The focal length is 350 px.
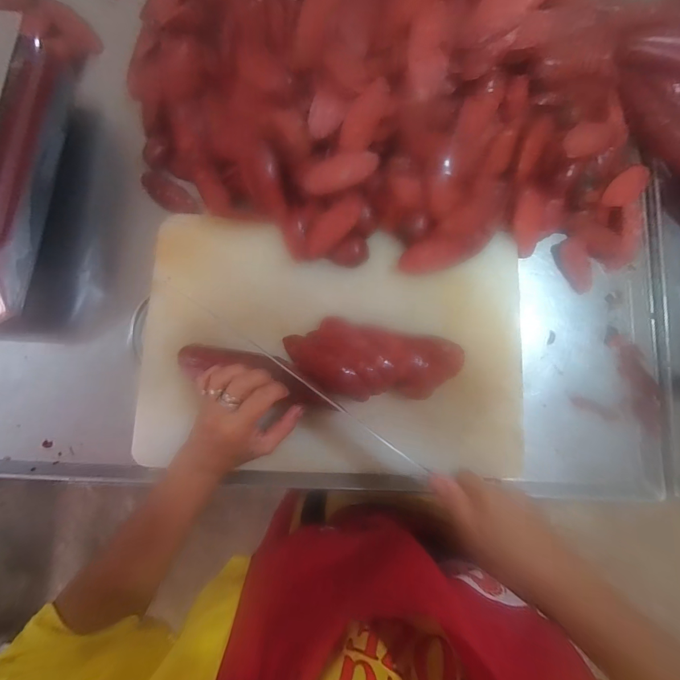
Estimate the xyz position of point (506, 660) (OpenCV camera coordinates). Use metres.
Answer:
(0.092, 0.177, 0.191)

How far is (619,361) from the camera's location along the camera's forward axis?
446 mm

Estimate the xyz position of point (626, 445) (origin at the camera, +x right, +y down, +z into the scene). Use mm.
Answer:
(359, 132, 434)

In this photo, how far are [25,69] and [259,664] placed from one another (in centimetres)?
60.8

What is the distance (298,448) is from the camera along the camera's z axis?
0.394 meters

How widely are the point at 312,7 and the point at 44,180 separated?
1.195 ft

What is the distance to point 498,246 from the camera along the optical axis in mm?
426

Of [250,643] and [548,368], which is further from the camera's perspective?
[548,368]

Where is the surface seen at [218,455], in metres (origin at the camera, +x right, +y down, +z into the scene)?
(-0.114, 0.109, 0.326)

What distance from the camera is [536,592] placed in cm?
26.8

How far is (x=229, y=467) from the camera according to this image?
1.126 ft

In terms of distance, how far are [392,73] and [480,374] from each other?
337mm

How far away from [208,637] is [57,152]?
546 mm

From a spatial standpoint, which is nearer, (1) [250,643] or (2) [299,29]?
(1) [250,643]

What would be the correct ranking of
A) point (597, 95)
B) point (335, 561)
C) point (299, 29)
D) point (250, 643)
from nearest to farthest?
point (250, 643) < point (335, 561) < point (299, 29) < point (597, 95)

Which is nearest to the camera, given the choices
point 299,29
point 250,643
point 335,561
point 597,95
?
point 250,643

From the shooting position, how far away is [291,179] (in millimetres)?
390

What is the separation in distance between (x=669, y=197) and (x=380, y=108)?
42.8cm

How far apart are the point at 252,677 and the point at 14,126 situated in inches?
21.82

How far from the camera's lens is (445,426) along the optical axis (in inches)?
15.56

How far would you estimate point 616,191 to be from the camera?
430 millimetres

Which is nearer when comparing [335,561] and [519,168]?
[335,561]

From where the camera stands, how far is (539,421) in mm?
442
